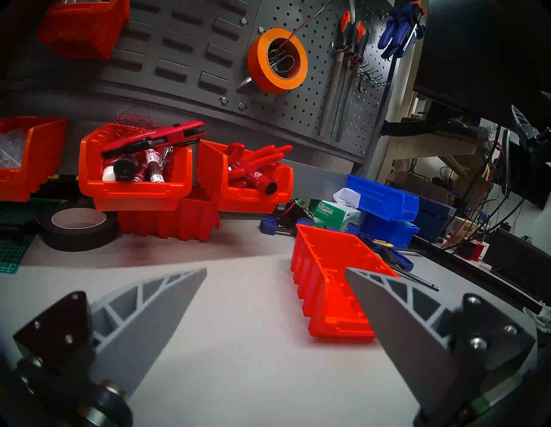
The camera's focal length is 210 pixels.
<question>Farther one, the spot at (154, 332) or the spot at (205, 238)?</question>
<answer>The spot at (205, 238).</answer>
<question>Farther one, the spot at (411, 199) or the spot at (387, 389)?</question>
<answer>The spot at (411, 199).</answer>
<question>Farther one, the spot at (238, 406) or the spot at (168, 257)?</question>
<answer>The spot at (168, 257).</answer>
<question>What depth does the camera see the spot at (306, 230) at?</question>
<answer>0.322 m.</answer>
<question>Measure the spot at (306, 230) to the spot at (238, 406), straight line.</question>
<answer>0.236 m.</answer>
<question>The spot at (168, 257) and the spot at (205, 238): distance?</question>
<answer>0.074 m.</answer>
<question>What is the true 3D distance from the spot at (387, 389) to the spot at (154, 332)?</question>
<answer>0.210 m.</answer>
